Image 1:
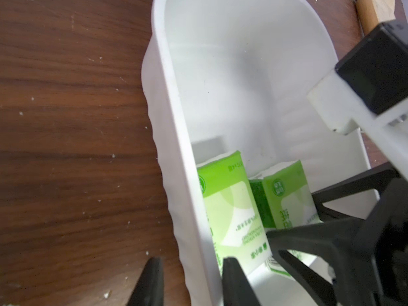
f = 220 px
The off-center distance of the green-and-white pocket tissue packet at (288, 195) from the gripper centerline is 6.9 centimetres right.
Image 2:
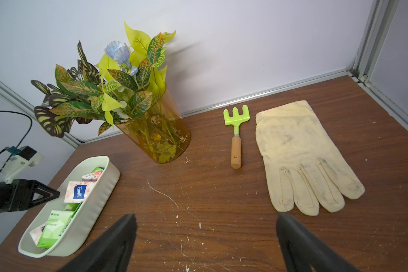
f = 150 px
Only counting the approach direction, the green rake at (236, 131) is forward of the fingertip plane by 31.5 centimetres.
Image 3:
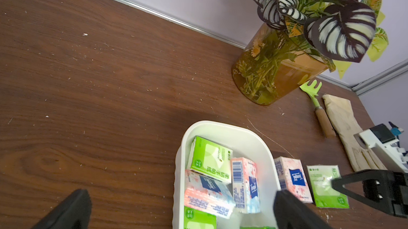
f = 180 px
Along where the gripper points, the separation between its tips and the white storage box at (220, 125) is 18.3 centimetres.
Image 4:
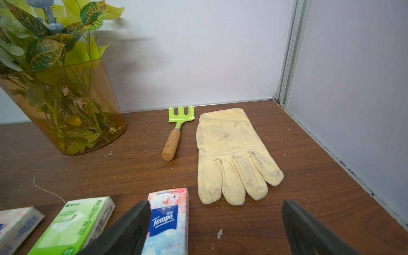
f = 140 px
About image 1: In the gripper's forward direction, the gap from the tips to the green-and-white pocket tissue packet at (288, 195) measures 6.9 centimetres.
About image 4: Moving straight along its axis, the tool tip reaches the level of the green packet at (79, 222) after 4.7 centimetres.
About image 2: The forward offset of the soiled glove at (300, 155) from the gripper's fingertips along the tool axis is 19.6 centimetres.
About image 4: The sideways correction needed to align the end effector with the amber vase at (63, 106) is 29.5 centimetres left.
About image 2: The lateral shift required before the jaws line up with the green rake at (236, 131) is 9.5 centimetres right.
